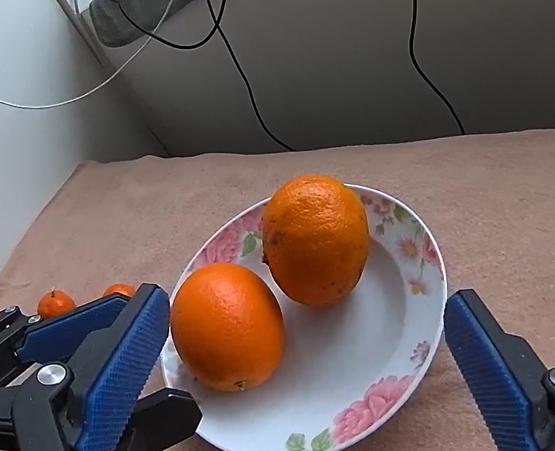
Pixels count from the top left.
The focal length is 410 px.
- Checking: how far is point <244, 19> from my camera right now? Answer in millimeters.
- About 420mm.
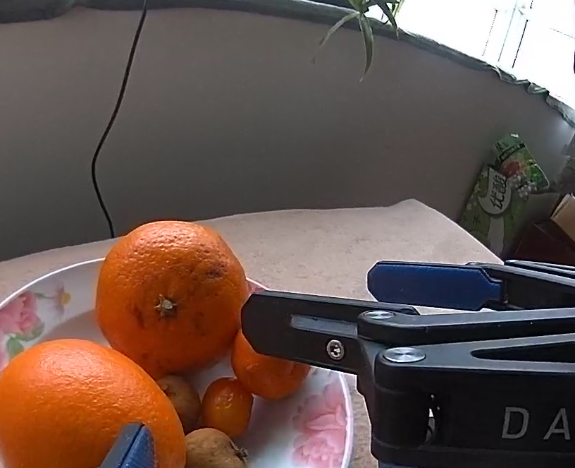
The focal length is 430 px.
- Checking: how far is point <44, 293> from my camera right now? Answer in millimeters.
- About 198mm.
